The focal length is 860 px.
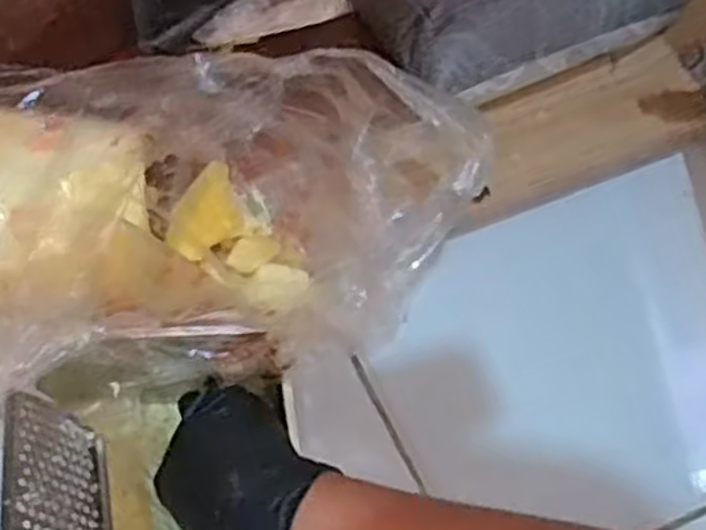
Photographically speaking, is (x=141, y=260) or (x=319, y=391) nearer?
(x=141, y=260)

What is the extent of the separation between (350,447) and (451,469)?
2.62 inches

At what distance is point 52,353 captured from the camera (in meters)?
0.388

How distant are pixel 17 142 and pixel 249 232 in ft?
0.470

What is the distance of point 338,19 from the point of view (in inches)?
23.54

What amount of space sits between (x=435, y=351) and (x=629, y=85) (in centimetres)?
21.8

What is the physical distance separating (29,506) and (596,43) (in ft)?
1.500

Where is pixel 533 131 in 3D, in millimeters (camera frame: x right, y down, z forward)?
(110, -86, 600)

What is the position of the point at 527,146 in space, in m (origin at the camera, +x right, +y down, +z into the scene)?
(0.106, -0.076, 0.598)

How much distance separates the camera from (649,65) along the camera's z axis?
650 mm

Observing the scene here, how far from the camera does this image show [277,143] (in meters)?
0.520

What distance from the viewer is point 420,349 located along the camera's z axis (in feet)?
1.997

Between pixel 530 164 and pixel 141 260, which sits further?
pixel 530 164

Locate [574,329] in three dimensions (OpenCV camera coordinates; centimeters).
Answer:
(14.3, 4.4, 63.8)

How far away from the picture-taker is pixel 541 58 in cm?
59.0

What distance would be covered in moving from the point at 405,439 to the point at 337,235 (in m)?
0.158

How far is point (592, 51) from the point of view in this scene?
0.604 m

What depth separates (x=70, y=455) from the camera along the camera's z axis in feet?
1.242

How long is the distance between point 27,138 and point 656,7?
41.4cm

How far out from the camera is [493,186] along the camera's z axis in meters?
0.585
